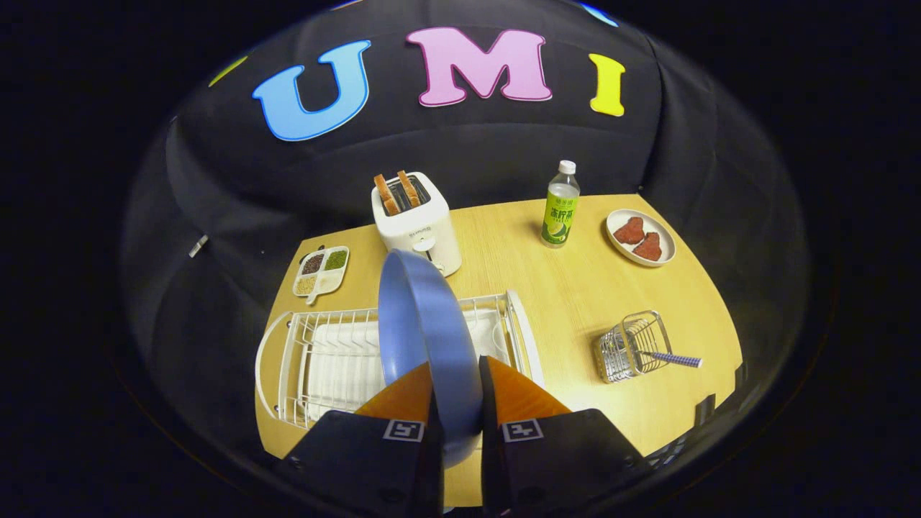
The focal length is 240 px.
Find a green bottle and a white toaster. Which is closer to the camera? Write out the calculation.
Green bottle: pixel (560, 205), depth ≈ 40.0 cm
White toaster: pixel (417, 224), depth ≈ 34.1 cm
Comparison: 34.1 < 40.0
Closer: white toaster
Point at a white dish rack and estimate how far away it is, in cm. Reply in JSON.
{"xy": [316, 359], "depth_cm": 33.5}
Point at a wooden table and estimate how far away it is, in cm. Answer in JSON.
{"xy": [568, 302], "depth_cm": 39.8}
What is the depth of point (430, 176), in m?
0.578
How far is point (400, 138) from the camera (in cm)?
47.1
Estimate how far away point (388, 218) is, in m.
0.350
